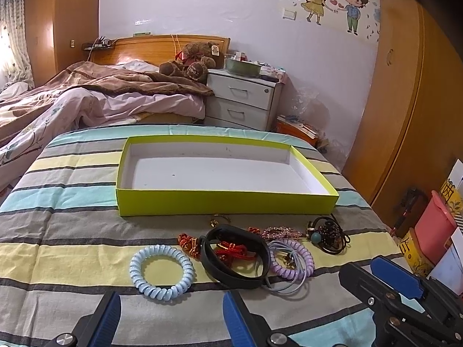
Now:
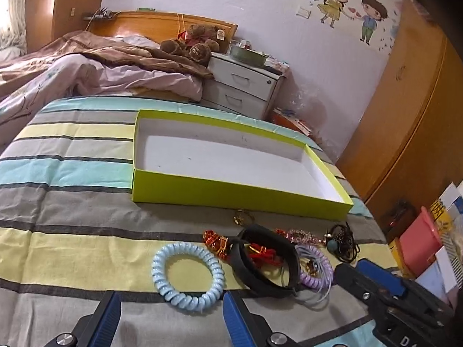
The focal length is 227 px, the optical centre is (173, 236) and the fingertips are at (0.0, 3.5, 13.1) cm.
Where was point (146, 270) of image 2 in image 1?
[126, 269]
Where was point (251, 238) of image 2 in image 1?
[221, 237]
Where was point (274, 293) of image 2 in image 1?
[244, 285]
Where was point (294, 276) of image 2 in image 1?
[266, 268]
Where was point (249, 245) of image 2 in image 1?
[219, 243]
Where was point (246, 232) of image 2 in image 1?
[215, 232]
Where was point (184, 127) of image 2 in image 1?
[171, 147]
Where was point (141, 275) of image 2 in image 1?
[122, 273]
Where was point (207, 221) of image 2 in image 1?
[184, 226]
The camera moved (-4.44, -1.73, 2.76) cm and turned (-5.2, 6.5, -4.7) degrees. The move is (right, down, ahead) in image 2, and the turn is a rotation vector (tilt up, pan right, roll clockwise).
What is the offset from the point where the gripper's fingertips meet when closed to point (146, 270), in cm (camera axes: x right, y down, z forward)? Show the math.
In image 1: (126, 269)
Lens distortion: small
With the camera's turn undone = (126, 269) rotated by (5.2, -6.5, 4.7) degrees = (97, 244)
Parallax in x = 97 - 146 = -49 px
Pixels from centre = 97 - 173 = -76 px
Depth = (focal length × move right - pixels from centre × move ahead) / parallax = (227 × (-4.44) - (-76) × 2.76) / (-49) = (-1007.88 - (-209.76)) / (-49) = -798.12 / (-49) = 16.3 cm
Right of the camera = (x - centre x) × depth / focal length = (146 - 173) × 16.3 / 227 = -1.9 cm
Down from the camera = (y - centre y) × depth / focal length = (270 - 236) × 16.3 / 227 = 2.4 cm
From the fingertips = (right, down, depth) - fingertips = (-1.9, 2.4, 16.3) - (0.0, 3.5, 13.1) = (-1.9, -1.1, 3.2) cm
Between the fingers? no
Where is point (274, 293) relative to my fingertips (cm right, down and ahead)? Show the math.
In image 1: (244, 285)
Lens distortion: too large to triangulate
Estimated depth ≈ 15.8 cm
Right of the camera ≈ 7.7 cm
Down from the camera ≈ 4.4 cm
From the fingertips = (right, down, depth) - fingertips = (7.7, 4.4, 15.8) - (0.0, 3.5, 13.1) = (7.7, 0.9, 2.7) cm
Between the fingers? no
